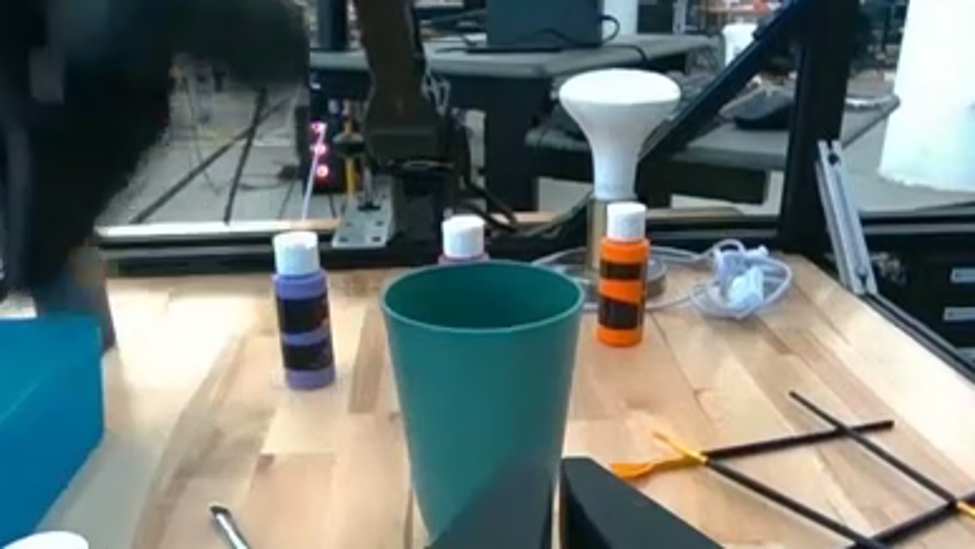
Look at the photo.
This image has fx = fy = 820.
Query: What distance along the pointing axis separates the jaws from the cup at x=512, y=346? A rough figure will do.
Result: Roughly 206 mm
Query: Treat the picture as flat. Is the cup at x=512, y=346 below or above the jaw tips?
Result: Above
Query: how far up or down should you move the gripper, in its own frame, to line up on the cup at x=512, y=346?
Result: 55 mm down
